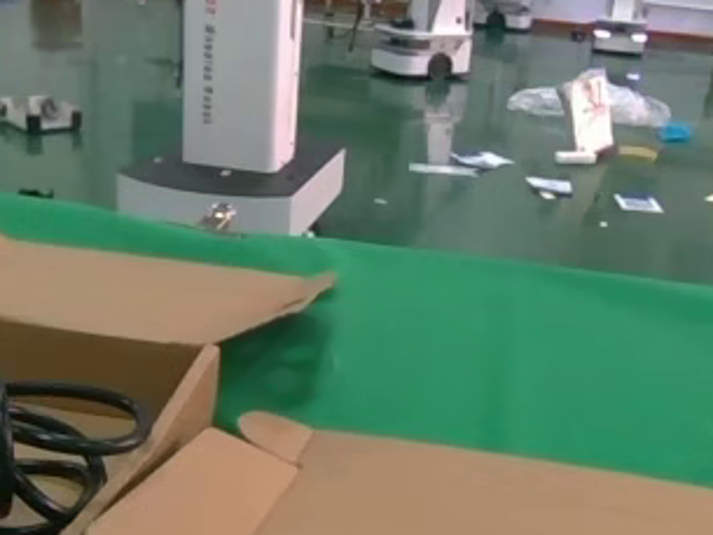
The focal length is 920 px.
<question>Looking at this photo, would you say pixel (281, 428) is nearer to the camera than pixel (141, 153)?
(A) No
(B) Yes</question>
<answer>(B) Yes</answer>
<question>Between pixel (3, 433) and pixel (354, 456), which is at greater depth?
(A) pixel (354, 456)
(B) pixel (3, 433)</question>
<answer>(A) pixel (354, 456)</answer>
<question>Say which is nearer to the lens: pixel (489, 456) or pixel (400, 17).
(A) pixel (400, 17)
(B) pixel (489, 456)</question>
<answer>(B) pixel (489, 456)</answer>
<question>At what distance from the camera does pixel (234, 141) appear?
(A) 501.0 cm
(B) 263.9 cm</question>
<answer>(B) 263.9 cm</answer>
